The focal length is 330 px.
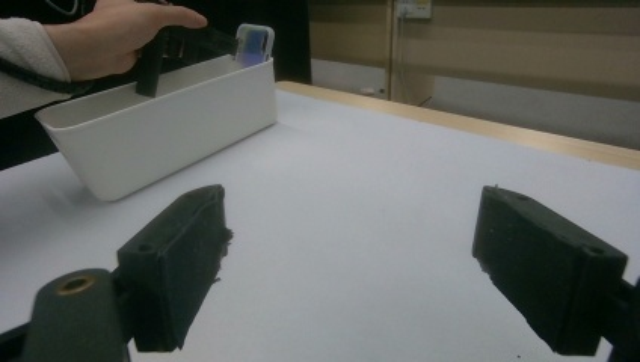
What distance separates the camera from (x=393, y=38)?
1.796 meters

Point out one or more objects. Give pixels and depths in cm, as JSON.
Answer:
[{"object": "bin", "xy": [166, 127], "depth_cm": 37.0}]

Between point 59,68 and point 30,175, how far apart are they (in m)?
0.212

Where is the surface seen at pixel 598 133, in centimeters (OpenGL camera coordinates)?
(148.6, 25.3, -173.3)

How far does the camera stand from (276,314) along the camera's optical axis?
0.762ft

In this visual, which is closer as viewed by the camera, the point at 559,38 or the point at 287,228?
the point at 287,228

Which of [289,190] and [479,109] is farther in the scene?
[479,109]

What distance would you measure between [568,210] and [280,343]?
0.270 meters

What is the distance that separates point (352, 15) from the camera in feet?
6.031

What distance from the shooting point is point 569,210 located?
288 mm

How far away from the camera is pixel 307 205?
1.089 feet

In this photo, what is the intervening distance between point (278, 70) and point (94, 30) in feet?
4.044

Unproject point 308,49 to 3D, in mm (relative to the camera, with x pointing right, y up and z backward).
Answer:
(-51, 632, -1569)

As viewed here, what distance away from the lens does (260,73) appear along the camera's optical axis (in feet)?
1.455

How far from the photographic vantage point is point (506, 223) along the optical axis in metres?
0.085

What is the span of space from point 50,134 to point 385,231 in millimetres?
336

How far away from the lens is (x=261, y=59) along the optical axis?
0.479 metres

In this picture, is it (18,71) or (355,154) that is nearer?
(18,71)
